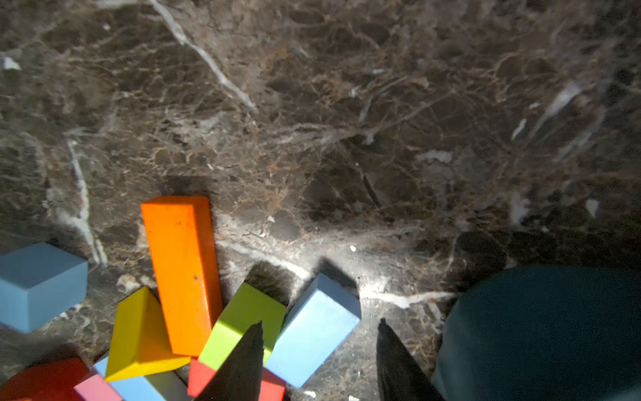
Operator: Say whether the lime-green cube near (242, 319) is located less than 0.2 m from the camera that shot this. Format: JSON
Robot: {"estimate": true}
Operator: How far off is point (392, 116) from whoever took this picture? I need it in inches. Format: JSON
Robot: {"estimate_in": 4.0}
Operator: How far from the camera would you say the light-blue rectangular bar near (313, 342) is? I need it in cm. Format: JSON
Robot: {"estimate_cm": 12.2}
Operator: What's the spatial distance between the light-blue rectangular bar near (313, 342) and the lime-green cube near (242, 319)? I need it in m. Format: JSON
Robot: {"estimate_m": 0.040}
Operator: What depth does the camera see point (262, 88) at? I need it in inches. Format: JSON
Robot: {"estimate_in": 4.1}
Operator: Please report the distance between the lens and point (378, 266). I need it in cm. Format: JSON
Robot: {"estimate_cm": 12.2}
